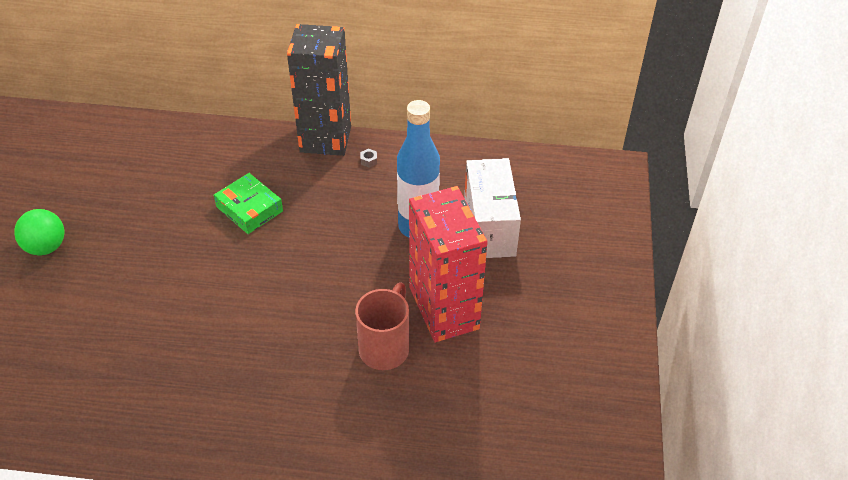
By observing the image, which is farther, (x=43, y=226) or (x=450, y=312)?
(x=43, y=226)

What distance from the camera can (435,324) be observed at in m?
1.235

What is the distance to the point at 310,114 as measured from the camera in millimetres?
1441

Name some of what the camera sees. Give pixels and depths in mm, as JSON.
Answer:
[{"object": "box", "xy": [494, 204], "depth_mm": 1324}]

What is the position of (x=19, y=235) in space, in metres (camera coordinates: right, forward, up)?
(-0.570, 1.319, 0.006)

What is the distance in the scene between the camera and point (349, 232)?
139.6 cm

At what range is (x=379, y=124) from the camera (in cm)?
194.2

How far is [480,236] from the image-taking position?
1145 millimetres

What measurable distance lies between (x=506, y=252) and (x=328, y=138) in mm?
345

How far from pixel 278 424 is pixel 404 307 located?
21.8cm

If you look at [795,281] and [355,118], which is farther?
[355,118]

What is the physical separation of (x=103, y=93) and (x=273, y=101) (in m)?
0.367

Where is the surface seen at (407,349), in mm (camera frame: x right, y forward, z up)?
(-22, 1241, -145)

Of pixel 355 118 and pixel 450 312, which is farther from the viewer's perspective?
pixel 355 118

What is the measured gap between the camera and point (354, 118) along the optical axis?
6.357ft

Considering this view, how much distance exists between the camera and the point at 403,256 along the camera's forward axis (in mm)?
1366

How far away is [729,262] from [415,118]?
0.516 metres

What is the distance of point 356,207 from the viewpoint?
1.429 metres
